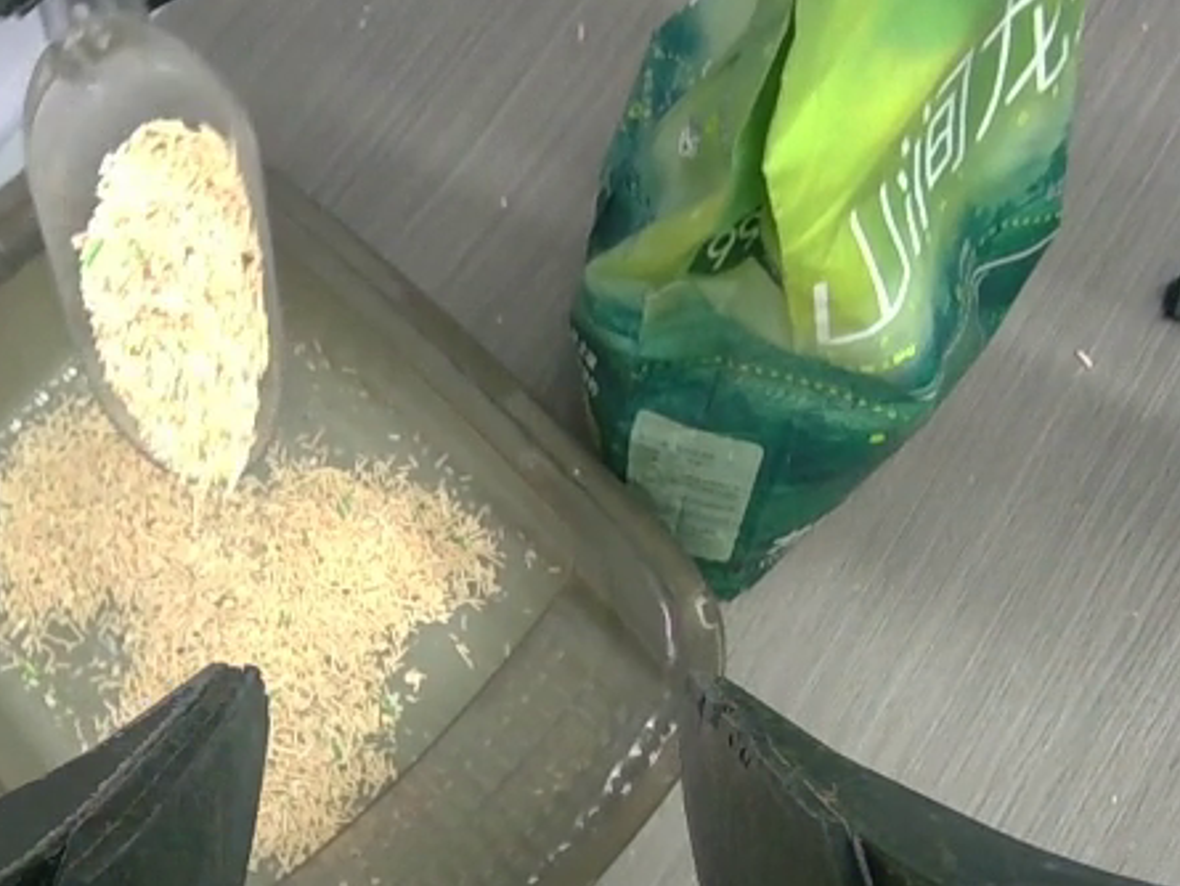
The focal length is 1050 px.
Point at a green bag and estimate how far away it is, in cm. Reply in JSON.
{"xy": [828, 200], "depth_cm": 24.3}
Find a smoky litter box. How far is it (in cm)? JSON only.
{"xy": [518, 754], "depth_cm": 36.0}
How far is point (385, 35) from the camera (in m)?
0.544
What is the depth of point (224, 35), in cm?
55.5
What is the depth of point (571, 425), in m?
0.473
